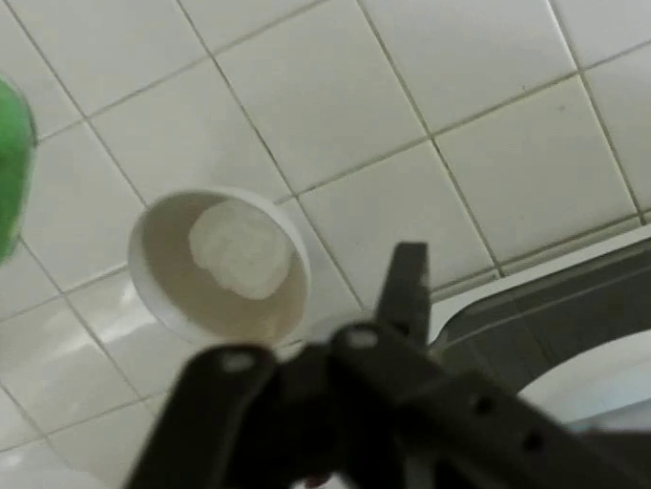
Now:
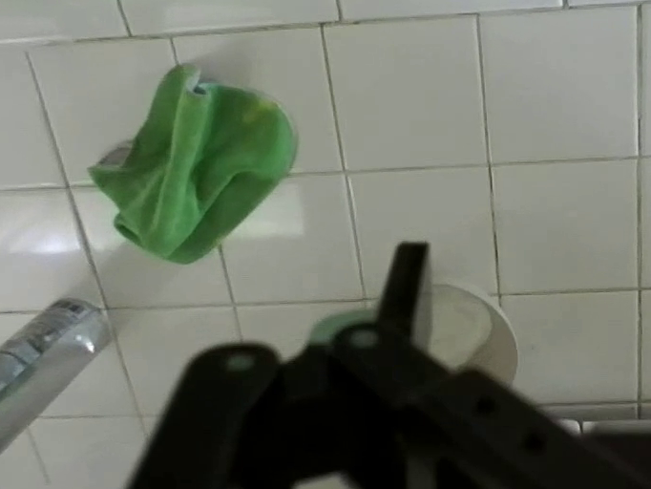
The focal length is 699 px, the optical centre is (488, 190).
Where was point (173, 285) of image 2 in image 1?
[3, 293]
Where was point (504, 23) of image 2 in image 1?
out of view
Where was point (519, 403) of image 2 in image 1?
on the gripper
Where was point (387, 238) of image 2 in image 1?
[159, 173]
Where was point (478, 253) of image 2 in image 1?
[252, 157]
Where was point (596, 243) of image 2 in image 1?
[360, 101]
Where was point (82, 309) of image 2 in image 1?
out of view
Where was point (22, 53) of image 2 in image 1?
out of view
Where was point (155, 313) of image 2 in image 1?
[3, 328]
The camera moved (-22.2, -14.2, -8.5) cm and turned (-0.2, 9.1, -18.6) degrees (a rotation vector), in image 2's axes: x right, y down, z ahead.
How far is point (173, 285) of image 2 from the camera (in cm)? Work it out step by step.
In image 1: (3, 293)
Lens distortion: small
With the camera's turn undone = (3, 293) rotated by (0.2, -9.1, 18.6) degrees = (-191, 103)
Parallax in x = -191 − 173 = -364 px
Pixels from centre = -191 − 488 = -679 px
Depth = (focal length × move right − pixels from centre × move ahead) / parallax = (699 × (-22.2) − (-679) × (-8.5)) / (-364) = (-15517.8 − 5771.5) / (-364) = -21289.3 / (-364) = 58.5 cm
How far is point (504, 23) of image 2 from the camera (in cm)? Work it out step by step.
In image 1: out of view, so can't triangulate
Estimated depth ≈ 49.0 cm
